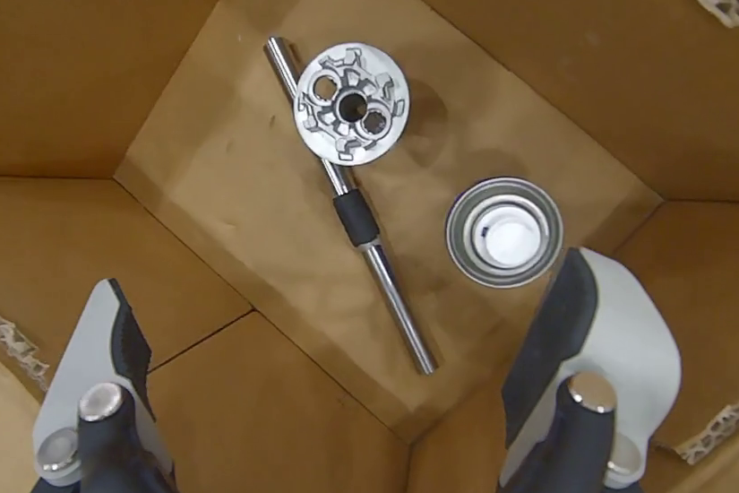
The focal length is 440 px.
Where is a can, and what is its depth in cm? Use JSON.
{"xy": [505, 226], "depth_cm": 15.5}
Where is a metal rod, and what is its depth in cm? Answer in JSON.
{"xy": [279, 52], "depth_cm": 25.7}
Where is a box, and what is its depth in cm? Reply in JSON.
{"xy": [79, 111], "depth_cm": 24.8}
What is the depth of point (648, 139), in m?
0.186
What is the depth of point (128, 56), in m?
0.251
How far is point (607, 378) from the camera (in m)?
0.078
